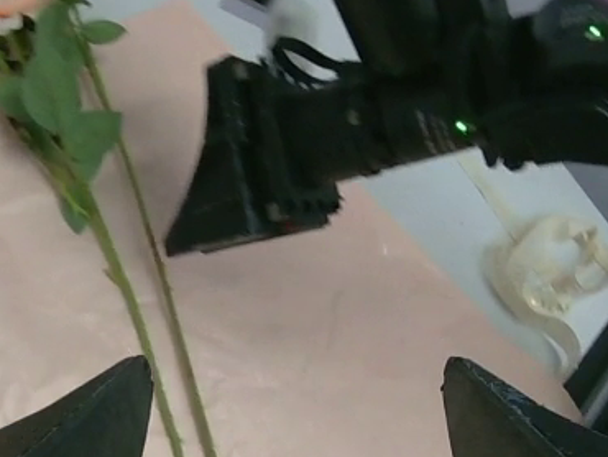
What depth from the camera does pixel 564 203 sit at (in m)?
0.741

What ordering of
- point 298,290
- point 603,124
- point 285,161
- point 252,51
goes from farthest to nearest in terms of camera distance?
point 252,51
point 298,290
point 285,161
point 603,124

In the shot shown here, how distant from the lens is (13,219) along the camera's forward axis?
0.424m

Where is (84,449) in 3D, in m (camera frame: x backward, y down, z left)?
(-0.103, 0.036, 0.036)

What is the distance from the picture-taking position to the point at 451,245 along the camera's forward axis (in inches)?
24.31

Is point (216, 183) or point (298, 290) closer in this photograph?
point (216, 183)

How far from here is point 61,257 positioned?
428mm

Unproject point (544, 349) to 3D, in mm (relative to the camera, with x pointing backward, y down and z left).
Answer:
(-612, 117, -232)

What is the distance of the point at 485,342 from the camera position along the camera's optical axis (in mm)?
577

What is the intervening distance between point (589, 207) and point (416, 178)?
0.260 metres

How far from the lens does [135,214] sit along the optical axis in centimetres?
47.0

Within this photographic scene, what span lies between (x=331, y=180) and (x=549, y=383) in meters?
0.348

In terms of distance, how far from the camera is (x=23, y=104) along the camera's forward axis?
0.430 meters

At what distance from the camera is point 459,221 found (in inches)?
25.17

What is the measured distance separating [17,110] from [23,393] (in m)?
0.184

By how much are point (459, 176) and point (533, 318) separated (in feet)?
0.530

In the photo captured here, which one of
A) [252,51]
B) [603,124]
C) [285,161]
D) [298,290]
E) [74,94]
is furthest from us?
[252,51]

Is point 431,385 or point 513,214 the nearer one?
point 431,385

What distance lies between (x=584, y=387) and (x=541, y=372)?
0.223ft

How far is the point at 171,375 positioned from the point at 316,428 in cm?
11.3

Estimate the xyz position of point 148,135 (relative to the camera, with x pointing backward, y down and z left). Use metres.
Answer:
(-0.508, -0.071, 0.120)

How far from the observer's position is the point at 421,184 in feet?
2.086

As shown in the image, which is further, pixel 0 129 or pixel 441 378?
pixel 441 378
